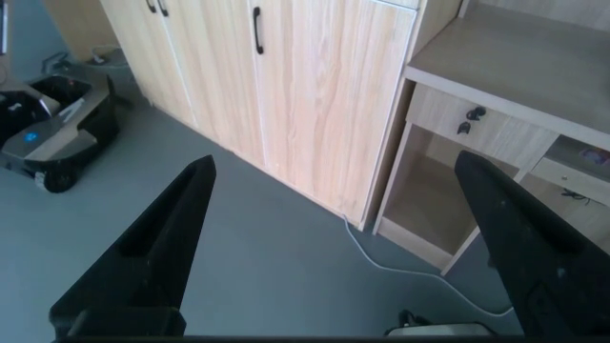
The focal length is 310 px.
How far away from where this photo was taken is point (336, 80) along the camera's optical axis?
745 millimetres

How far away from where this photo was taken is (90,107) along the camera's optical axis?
116.6 cm

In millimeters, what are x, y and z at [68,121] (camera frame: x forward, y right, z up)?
(1112, -820, 194)

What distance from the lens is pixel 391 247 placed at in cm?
106.0

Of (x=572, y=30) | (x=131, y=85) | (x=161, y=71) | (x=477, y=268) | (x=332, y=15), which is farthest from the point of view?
(x=131, y=85)

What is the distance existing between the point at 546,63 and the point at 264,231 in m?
0.881

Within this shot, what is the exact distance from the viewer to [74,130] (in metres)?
1.113

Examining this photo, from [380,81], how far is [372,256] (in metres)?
0.592

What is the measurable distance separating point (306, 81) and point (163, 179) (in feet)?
2.336

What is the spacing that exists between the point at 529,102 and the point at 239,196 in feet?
2.977

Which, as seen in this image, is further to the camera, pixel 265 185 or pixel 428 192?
pixel 265 185

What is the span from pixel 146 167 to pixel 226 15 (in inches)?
27.38

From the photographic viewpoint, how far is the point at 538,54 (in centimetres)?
66.9

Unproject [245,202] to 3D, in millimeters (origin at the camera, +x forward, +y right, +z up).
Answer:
(1157, -204, -96)

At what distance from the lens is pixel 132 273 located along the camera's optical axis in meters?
0.077

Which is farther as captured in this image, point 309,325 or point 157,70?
point 157,70

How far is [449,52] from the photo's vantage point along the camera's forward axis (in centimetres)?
66.6

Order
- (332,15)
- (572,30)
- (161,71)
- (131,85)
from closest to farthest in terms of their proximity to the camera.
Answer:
1. (332,15)
2. (572,30)
3. (161,71)
4. (131,85)

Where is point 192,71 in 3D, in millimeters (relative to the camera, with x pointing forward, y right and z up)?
(1065, -368, 353)

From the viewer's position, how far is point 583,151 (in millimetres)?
618

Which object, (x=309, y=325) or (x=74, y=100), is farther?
(x=74, y=100)

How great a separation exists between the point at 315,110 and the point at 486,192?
75.5 centimetres

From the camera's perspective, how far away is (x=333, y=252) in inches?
41.15
